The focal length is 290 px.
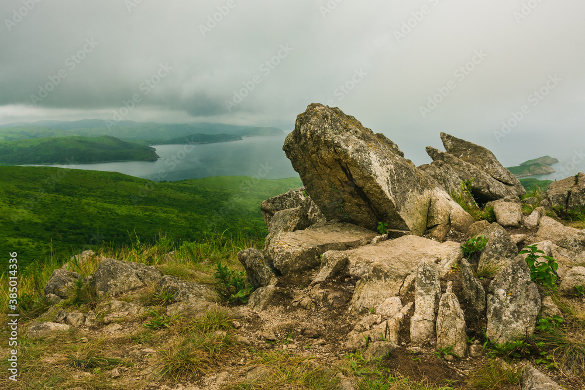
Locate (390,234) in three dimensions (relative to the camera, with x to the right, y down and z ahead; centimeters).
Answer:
(273, 109, 796)

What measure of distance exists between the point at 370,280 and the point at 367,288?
175 mm

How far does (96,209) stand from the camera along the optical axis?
19938 millimetres

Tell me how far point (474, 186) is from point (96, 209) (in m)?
22.6

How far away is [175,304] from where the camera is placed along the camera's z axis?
5840mm

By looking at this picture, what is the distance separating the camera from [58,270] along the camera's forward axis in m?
6.89

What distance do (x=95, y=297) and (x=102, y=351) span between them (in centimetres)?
244

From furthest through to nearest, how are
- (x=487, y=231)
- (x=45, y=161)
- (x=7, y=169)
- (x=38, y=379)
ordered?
(x=45, y=161) > (x=7, y=169) > (x=487, y=231) > (x=38, y=379)

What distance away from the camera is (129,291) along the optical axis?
6.64 meters

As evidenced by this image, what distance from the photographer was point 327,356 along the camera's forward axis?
4.31 meters

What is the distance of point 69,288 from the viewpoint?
21.4 ft

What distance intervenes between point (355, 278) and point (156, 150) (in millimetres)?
83384

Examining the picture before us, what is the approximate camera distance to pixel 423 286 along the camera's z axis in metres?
4.89

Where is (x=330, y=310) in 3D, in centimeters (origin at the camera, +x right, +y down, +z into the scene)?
(71, 219, 540)

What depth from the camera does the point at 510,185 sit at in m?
12.4

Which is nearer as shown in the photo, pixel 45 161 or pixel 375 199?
pixel 375 199

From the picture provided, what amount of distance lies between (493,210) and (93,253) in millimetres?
13274

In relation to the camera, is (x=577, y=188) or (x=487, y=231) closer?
(x=487, y=231)

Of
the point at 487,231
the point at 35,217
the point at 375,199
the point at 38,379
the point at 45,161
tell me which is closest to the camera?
the point at 38,379

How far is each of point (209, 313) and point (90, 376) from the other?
1.86 meters

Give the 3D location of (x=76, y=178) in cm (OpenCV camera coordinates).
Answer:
(-2139, -163, 2838)

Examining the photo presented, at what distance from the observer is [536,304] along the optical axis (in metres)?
4.20

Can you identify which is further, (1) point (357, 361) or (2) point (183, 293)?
(2) point (183, 293)
